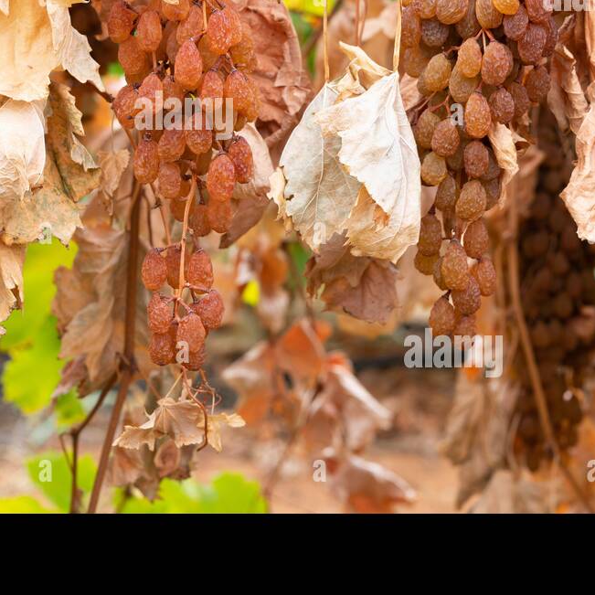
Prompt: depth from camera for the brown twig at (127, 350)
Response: Estimated at 98.9 centimeters.

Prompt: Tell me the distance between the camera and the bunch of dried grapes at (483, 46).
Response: It's roughly 76.0 centimeters from the lens.

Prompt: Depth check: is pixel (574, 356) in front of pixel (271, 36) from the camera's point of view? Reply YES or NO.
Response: NO

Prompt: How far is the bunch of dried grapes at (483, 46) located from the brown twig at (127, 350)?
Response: Approximately 32.2 centimeters.

